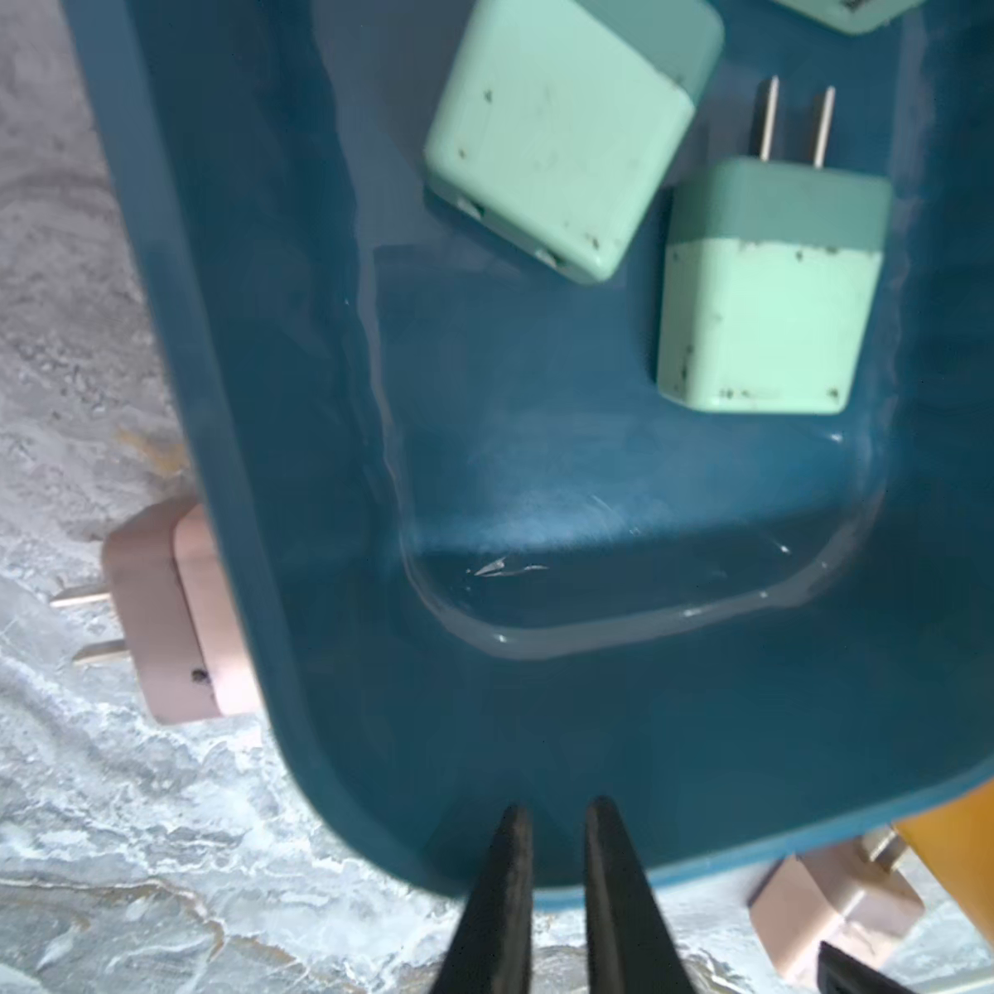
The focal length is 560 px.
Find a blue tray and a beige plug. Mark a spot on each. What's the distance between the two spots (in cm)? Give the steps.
Blue tray: at (764, 626), depth ≈ 15.8 cm
Beige plug: at (835, 895), depth ≈ 18.3 cm
Gap in the image plane ≈ 9.4 cm
Depth gap = 18.3 - 15.8 = 2.5 cm
Distance = √(gap in the image plane² + depth gap²) = √(9.4² + 2.5²) = 9.7 cm
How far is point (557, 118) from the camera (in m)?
0.10
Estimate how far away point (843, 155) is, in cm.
12.9
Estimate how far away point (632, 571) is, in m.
0.15
